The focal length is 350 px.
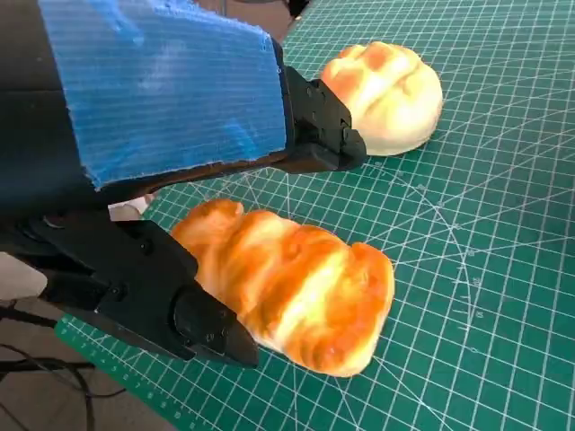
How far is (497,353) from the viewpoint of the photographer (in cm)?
14.6

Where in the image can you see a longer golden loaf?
(296, 287)

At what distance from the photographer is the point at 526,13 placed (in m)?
0.267

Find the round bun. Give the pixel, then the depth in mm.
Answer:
[385,93], 197 mm

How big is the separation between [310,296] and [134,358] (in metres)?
0.114

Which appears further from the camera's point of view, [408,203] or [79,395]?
[79,395]

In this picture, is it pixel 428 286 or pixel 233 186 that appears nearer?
pixel 428 286

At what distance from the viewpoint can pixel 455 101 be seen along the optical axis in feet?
0.768

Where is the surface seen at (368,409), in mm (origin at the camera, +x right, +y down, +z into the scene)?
(35, 81, 147)

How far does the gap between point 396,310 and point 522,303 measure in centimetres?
5.4

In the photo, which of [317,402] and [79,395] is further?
[79,395]

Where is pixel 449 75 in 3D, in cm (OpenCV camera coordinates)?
(11.7, -10.2, 25.0)

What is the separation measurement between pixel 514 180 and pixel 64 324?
0.274 metres

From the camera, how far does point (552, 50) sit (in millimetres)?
237

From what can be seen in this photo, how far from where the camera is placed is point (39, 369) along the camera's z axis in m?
0.774

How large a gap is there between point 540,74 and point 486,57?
0.038 meters

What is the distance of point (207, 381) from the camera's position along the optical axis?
0.172m

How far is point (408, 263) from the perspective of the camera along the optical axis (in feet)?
0.587

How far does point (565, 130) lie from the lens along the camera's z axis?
19.9 centimetres
